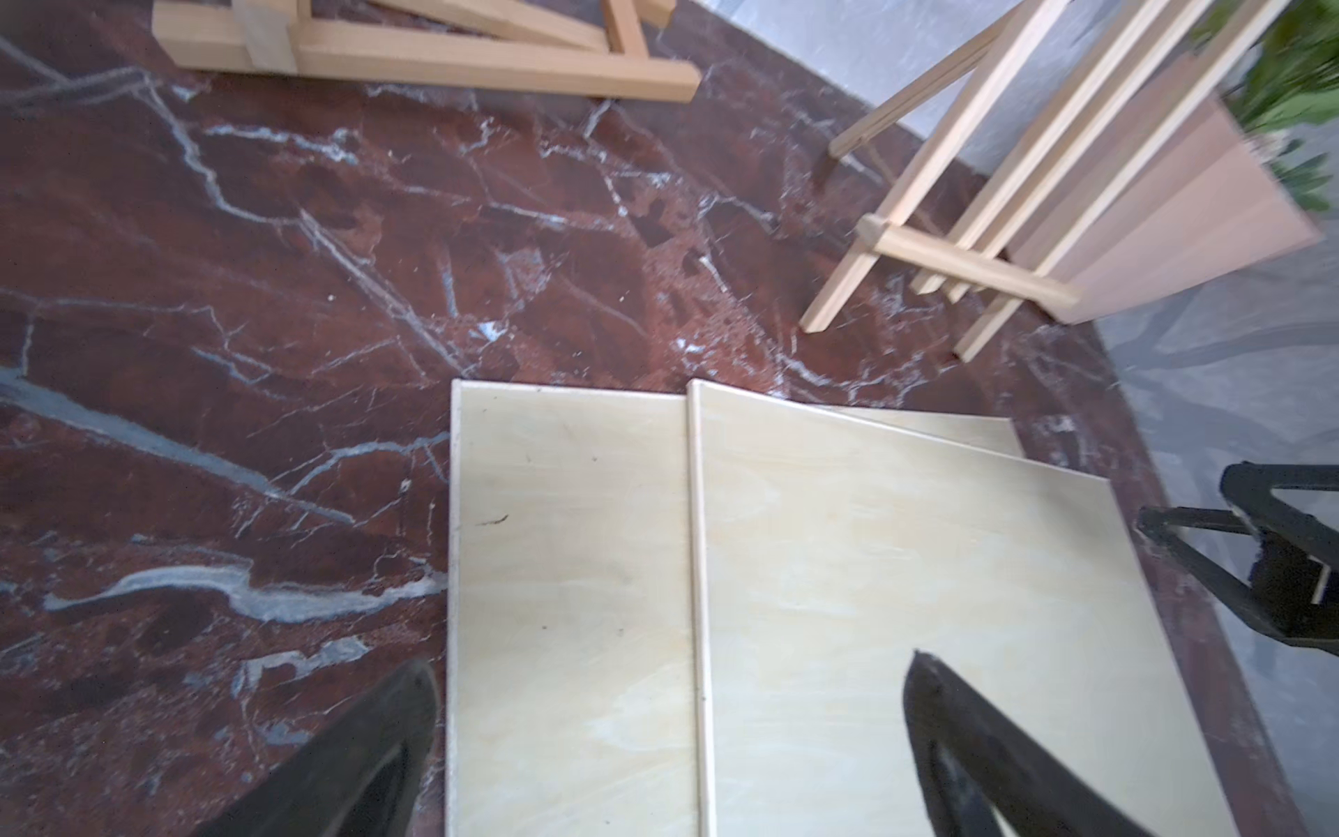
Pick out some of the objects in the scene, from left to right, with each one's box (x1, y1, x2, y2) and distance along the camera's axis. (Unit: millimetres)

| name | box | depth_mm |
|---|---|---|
| light wooden board | [151, 0, 701, 102] | 194 |
| wooden easel | [152, 0, 702, 102] | 270 |
| light wooden board | [446, 381, 1020, 837] | 189 |
| light wooden board | [690, 382, 1236, 837] | 275 |
| wooden easel | [801, 0, 1289, 361] | 245 |
| light wooden board | [829, 9, 1013, 158] | 329 |
| light wooden board | [856, 214, 1078, 308] | 282 |

